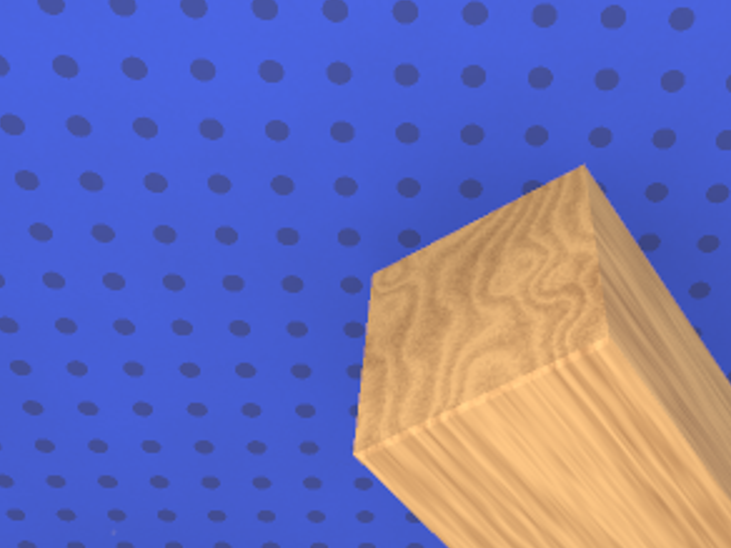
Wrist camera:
Q: The block at (597, 464) — depth?
A: around 145 millimeters
Q: Along the viewing direction, how far away is the surface at (494, 326)?
A: around 148 millimeters
Q: Who's closer to the camera, the surface at (429, 23) or the surface at (184, 258)?
A: the surface at (429, 23)
Q: What's the straight distance from the surface at (329, 519) over to the surface at (494, 326)?
A: around 80 millimeters
Q: Guess how far the surface at (329, 519) is from the lens.
A: around 214 millimeters
